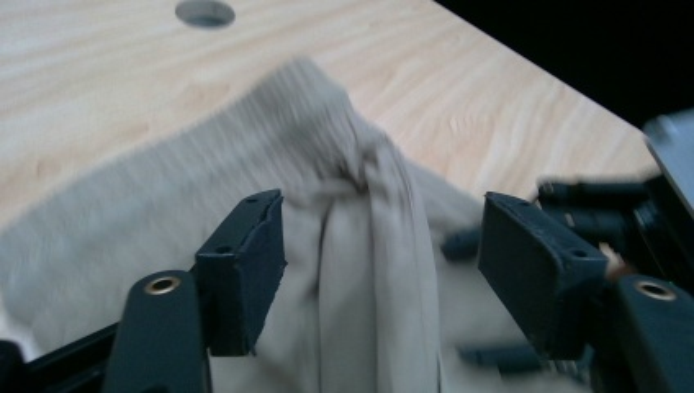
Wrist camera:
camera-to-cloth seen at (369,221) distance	20.9 cm
